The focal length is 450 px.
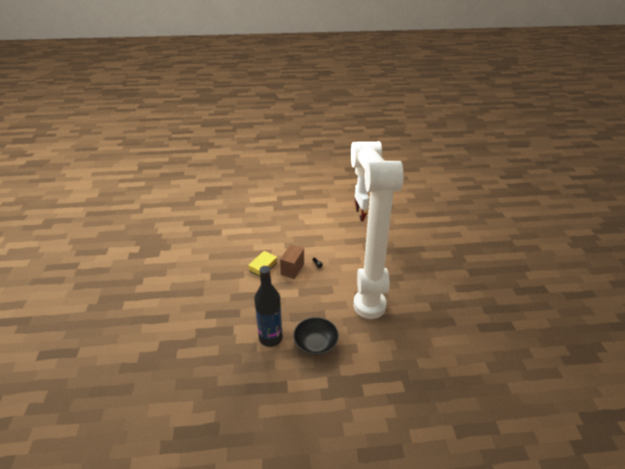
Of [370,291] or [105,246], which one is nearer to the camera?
[370,291]

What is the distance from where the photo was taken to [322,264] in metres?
1.655

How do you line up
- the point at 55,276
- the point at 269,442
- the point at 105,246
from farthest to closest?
the point at 105,246, the point at 55,276, the point at 269,442

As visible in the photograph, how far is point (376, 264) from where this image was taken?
1.359 m

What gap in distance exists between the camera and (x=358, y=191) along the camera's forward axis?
158.4 centimetres

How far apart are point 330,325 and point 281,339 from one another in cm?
16.2

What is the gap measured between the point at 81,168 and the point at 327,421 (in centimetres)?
173.7

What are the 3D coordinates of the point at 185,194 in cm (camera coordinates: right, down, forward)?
(-57.5, -18.2, 202.3)

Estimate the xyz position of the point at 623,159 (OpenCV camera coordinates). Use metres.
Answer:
(1.588, -0.381, 2.279)

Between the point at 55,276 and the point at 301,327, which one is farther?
the point at 55,276

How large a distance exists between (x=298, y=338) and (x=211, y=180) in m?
1.016

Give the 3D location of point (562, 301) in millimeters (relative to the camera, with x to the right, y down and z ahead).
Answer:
(862, 231, 1543)

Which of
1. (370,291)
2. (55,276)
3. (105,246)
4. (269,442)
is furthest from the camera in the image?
(105,246)

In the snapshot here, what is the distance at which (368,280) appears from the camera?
1396 mm

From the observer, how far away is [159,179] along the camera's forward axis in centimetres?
211.6

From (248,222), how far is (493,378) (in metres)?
1.085

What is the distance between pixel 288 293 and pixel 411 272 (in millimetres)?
460

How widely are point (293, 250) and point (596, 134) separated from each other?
1.963m

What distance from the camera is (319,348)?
4.541ft

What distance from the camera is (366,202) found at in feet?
5.176

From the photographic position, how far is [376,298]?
4.746 feet

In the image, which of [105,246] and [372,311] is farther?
[105,246]

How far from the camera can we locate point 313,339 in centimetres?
140.9
